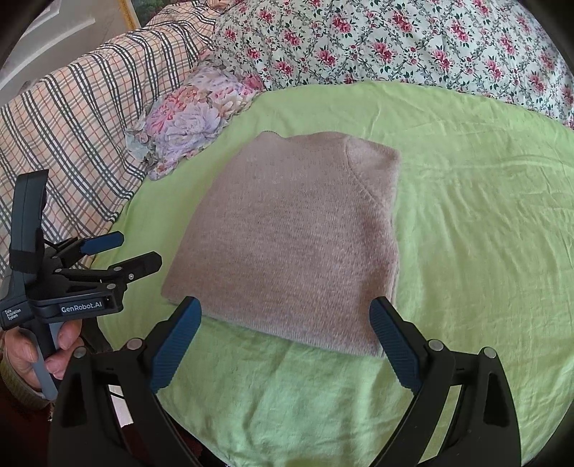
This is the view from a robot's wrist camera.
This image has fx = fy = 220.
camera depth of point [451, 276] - 161mm
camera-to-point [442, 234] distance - 192mm
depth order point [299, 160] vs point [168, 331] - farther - Point [299, 160]
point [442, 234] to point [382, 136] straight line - 216mm
